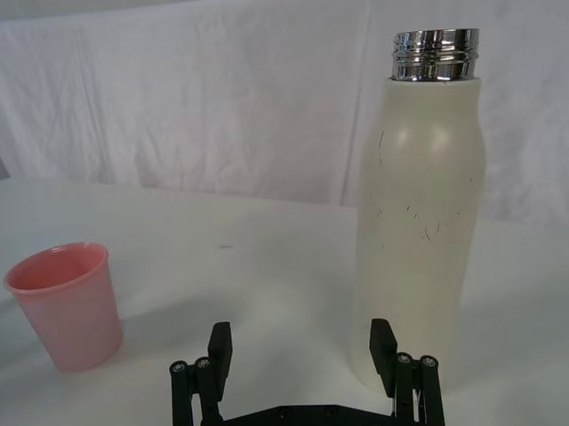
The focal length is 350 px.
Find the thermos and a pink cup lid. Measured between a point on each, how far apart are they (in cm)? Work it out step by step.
Thermos: pixel (420, 213), depth ≈ 18.1 cm
Pink cup lid: pixel (68, 304), depth ≈ 24.5 cm
Difference in the image plane ≈ 23.2 cm
Depth difference = 24.5 - 18.1 = 6.4 cm
Distance = √(difference in the image plane² + depth difference²) = √(23.2² + 6.4²) = 24.1 cm
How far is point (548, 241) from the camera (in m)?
0.420
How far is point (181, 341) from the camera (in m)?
0.298
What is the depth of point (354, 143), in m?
0.561
